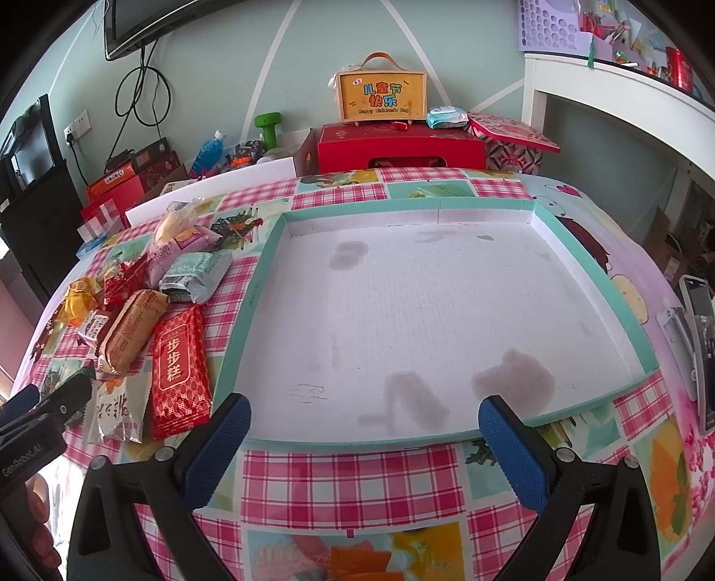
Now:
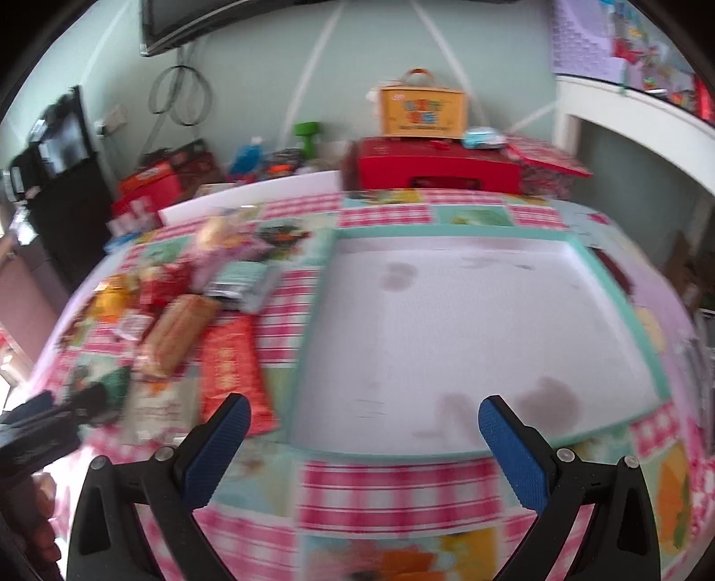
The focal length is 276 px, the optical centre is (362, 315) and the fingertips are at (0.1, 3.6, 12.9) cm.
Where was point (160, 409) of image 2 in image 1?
[115, 404]
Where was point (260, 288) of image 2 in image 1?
[209, 278]
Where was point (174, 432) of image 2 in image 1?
[129, 428]
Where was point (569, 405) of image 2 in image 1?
[540, 380]
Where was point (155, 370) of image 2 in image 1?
[110, 367]
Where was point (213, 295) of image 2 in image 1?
[165, 288]
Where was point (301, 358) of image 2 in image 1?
[242, 344]
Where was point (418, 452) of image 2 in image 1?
[365, 438]
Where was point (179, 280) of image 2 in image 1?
[134, 277]
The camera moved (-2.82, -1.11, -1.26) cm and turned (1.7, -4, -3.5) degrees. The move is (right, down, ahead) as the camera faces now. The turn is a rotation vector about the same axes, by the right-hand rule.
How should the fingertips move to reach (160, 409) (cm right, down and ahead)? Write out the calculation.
Match in image 1: (115, 404)
Lens distortion: too large to triangulate
Estimated depth ≈ 16.5 cm
Right of the camera ≈ -15.9 cm
Down from the camera ≈ 7.4 cm
Offset = (right, down, depth) - fingertips = (-15.9, 7.4, 16.5) - (0.1, 3.6, 12.9) = (-16.0, 3.8, 3.6) cm
Between the fingers? no
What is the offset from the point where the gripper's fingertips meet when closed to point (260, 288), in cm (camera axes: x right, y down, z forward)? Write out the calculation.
Match in image 1: (209, 278)
Lens distortion: too large to triangulate
Estimated depth ≈ 25.6 cm
Right of the camera ≈ -9.9 cm
Down from the camera ≈ -2.6 cm
Offset = (right, down, depth) - fingertips = (-9.9, -2.6, 25.6) - (0.1, 3.6, 12.9) = (-10.0, -6.2, 12.7) cm
Between the fingers? no
